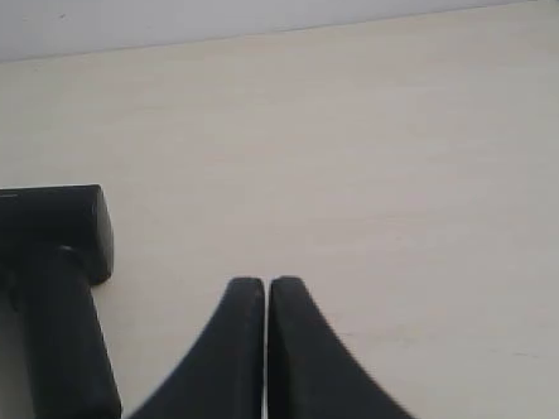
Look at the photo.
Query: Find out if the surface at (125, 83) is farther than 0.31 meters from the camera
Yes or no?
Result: Yes.
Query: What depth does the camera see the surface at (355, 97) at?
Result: Around 0.533 meters.
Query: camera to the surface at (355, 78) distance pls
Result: Around 0.559 meters.
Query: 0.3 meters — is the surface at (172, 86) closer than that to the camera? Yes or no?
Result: No.
